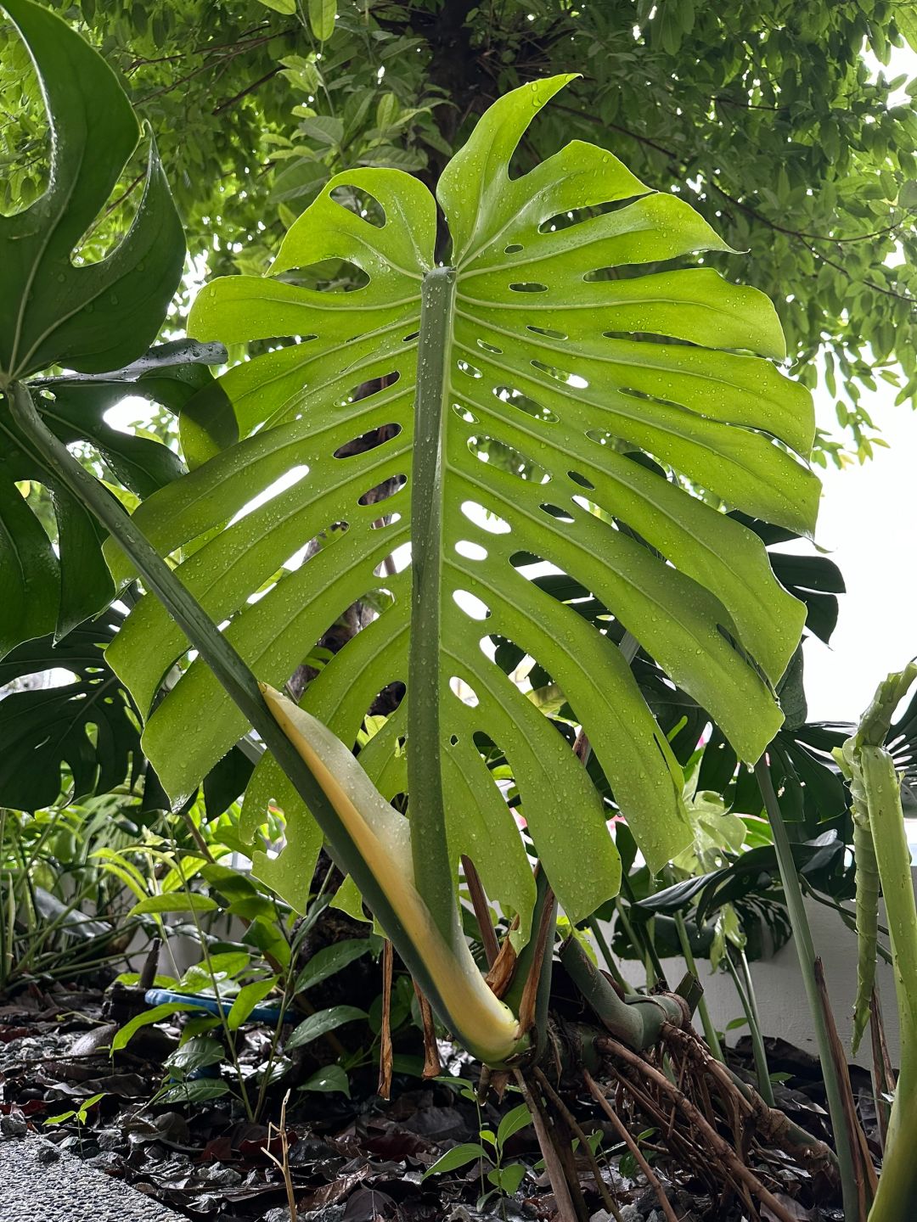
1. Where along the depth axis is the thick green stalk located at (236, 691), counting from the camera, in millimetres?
From where the picture was taken, the thick green stalk located at (236, 691) is about 744 millimetres away.
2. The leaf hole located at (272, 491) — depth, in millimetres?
From the viewpoint of this photo, the leaf hole located at (272, 491) is 1004 millimetres away.
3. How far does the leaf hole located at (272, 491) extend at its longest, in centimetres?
Along its longest axis, the leaf hole located at (272, 491) measures 7.2 centimetres.
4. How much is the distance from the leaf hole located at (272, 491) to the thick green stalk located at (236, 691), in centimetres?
The leaf hole located at (272, 491) and the thick green stalk located at (236, 691) are 29.4 centimetres apart.
